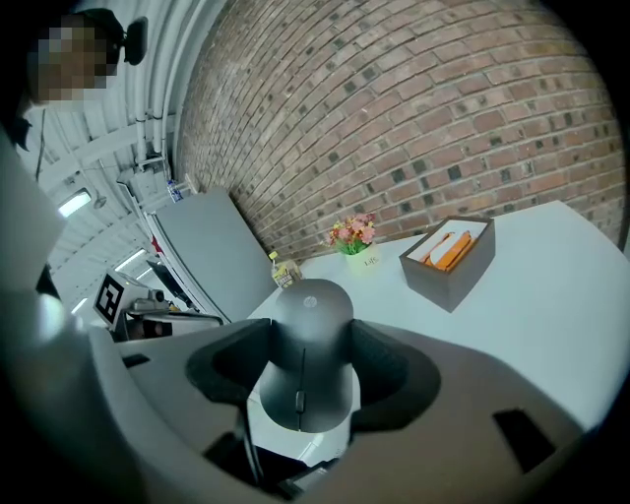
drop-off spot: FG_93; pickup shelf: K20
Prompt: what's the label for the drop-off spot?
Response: FG_93

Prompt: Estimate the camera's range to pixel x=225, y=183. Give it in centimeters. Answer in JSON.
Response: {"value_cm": 105.7}

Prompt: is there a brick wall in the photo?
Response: yes, there's a brick wall behind the table.

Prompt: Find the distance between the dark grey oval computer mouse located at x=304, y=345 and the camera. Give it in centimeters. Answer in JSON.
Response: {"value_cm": 8.4}

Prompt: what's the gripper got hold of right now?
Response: a grey computer mouse

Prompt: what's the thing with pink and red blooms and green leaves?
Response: a small pot of flowers

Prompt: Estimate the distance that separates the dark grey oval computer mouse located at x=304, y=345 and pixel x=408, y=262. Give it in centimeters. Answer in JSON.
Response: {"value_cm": 28.7}

